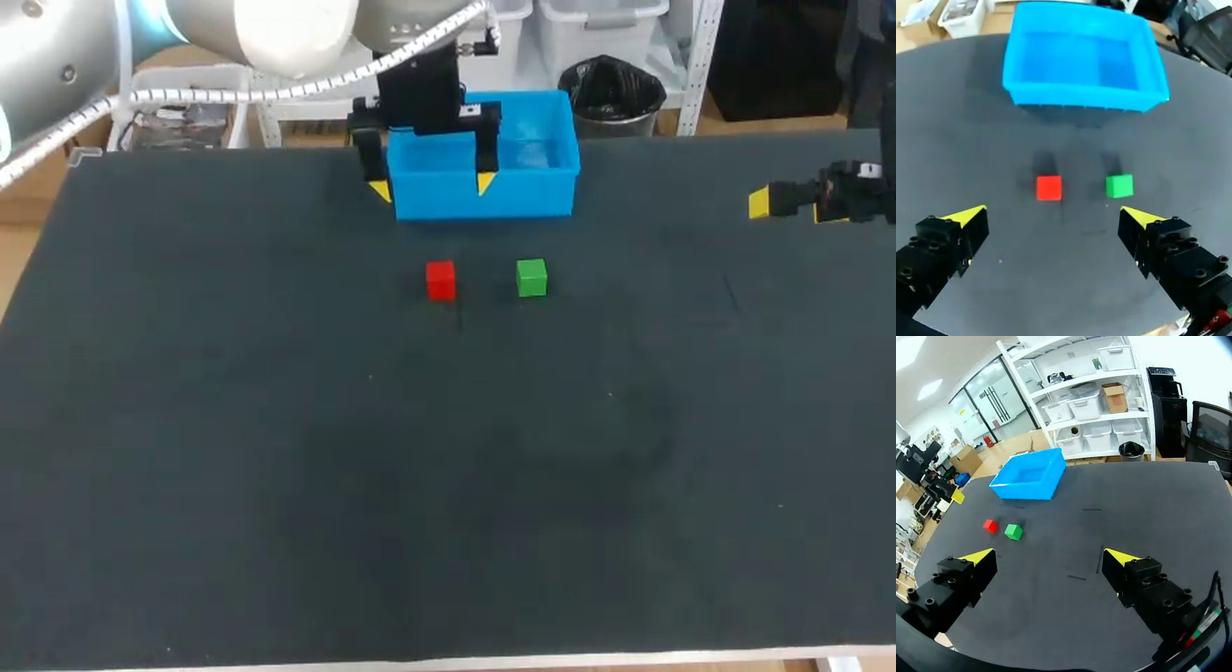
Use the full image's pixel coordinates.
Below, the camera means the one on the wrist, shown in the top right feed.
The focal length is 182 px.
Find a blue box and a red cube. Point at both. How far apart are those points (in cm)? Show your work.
Blue box: pixel (1085, 93), depth ≈ 22.6 cm
Red cube: pixel (1049, 187), depth ≈ 22.5 cm
Gap across the image ≈ 12.9 cm
Depth gap = 22.6 − 22.5 = 0.1 cm
Straight-line distance = √(gap across the image² + depth gap²) = √(12.9² + 0.1²) = 12.9 cm
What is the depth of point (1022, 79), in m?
0.279
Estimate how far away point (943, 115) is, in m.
0.261
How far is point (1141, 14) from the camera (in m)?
1.203
